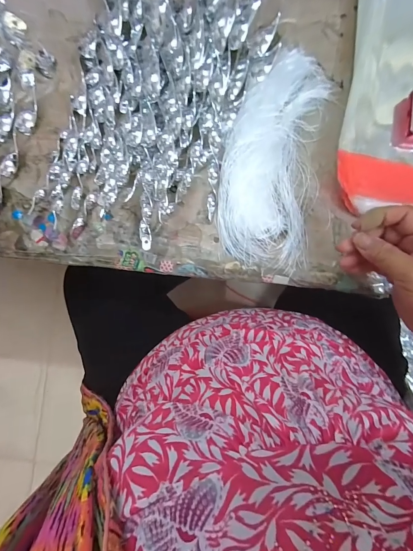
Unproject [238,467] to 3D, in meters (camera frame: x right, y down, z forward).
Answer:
(0.020, 0.121, 0.183)

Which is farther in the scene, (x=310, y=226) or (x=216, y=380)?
(x=310, y=226)

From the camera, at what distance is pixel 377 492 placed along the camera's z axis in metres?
0.166

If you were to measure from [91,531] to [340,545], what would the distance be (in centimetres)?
13.4

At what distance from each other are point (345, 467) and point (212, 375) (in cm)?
12.7

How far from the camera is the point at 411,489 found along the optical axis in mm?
169

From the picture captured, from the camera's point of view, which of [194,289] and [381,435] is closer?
[381,435]

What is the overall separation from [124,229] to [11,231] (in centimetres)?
14.5

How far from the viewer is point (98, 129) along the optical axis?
354mm

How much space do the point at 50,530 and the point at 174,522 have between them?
0.087 meters

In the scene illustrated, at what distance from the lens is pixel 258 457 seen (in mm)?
188

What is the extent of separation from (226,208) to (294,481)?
0.273m

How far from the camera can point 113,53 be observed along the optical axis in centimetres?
35.5

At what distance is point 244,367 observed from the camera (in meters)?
0.275

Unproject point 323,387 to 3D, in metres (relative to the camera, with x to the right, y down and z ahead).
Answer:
(0.104, 0.099, 0.258)

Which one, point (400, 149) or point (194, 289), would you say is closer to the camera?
point (400, 149)

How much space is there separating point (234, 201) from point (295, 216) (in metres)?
0.074

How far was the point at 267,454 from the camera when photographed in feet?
0.625

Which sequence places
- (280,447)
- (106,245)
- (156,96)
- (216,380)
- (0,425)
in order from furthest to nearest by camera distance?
(0,425) → (106,245) → (156,96) → (216,380) → (280,447)

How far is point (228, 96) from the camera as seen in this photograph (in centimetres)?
35.4

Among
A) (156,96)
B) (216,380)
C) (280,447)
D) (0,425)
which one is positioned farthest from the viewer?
(0,425)

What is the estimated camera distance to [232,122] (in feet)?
1.148

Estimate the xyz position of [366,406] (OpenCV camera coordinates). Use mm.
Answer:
(124, 101, 225)
